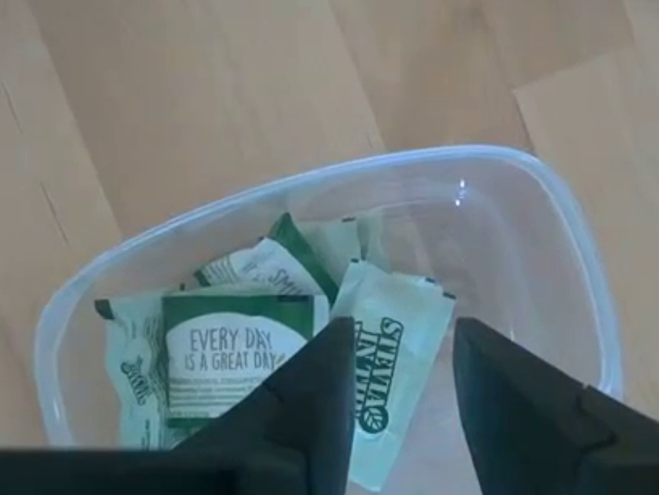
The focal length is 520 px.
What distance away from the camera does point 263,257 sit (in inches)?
6.18

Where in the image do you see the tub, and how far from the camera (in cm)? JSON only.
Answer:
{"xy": [567, 228], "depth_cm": 13.4}

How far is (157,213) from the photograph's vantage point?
178 millimetres

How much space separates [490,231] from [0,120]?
0.552 ft

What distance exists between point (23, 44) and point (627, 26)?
20.5 centimetres

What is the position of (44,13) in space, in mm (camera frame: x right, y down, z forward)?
(-94, -77, 176)

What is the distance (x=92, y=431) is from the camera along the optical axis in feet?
0.463

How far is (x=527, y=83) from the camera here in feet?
0.586

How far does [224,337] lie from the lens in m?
0.154

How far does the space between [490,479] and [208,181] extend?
133 mm

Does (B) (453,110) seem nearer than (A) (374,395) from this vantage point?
No

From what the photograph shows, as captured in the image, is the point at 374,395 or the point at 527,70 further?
the point at 527,70

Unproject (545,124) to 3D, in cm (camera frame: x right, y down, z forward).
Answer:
(7.5, -4.2, 17.9)

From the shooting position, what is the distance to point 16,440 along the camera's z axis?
17.9 centimetres

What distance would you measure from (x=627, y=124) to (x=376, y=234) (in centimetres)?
9.9

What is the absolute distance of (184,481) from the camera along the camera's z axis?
0.034m

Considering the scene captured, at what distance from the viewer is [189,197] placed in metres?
0.178
